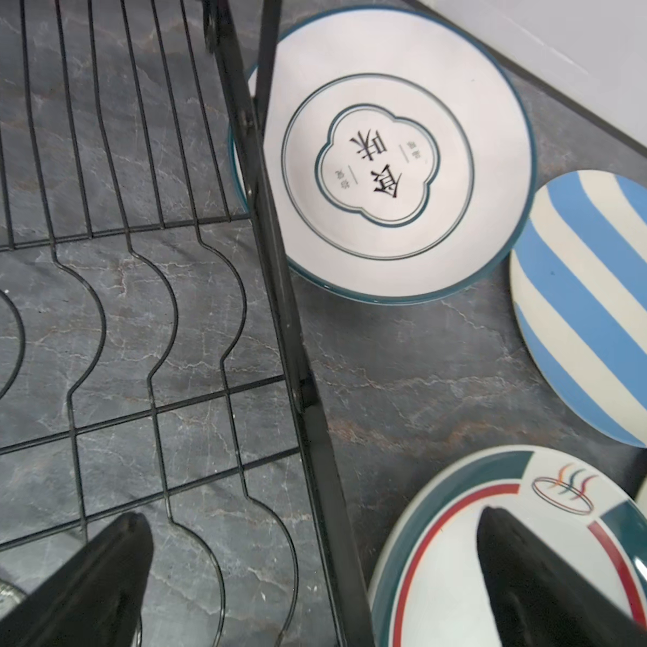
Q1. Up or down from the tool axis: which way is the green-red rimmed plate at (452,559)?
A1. For pointing at the green-red rimmed plate at (452,559), the required vertical shift in the gripper's own frame is down.

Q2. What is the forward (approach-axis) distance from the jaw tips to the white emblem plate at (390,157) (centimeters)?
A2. I'd say 22.3 centimeters.

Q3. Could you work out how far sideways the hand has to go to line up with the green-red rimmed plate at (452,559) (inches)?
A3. Roughly 3.1 inches to the right for the green-red rimmed plate at (452,559).

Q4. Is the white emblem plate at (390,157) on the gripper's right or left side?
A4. Confirmed: right.

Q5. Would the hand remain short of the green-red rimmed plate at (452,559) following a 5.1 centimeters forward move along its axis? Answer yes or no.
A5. Yes

